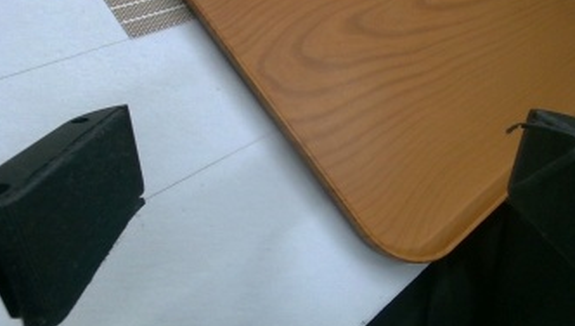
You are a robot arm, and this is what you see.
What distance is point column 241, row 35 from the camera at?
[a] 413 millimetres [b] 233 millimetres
b

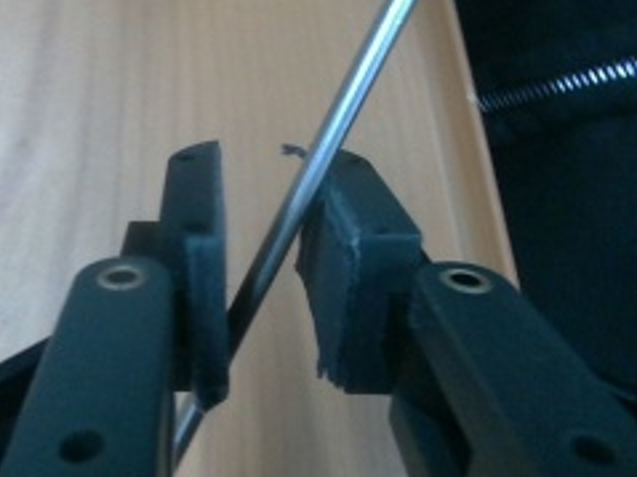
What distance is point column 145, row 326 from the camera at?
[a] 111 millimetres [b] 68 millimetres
b

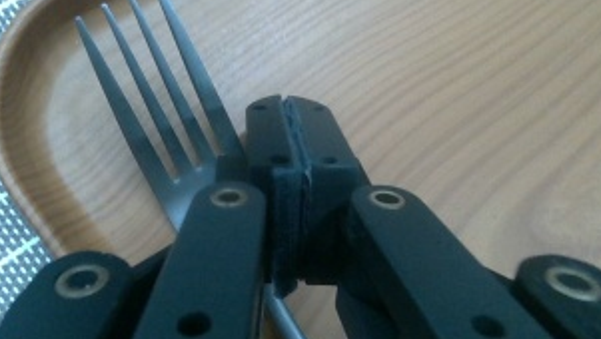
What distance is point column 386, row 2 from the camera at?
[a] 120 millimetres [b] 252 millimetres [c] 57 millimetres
a

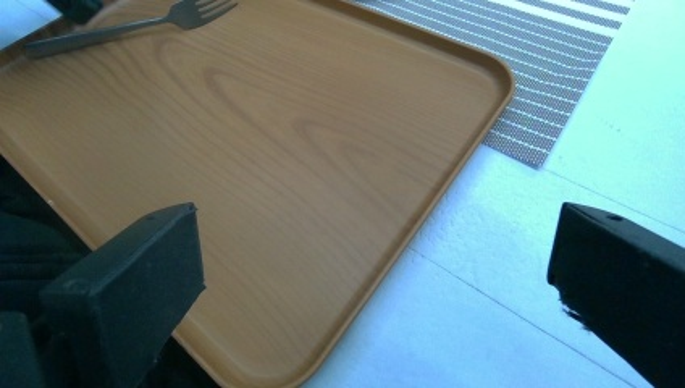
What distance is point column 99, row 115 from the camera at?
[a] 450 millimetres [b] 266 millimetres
b

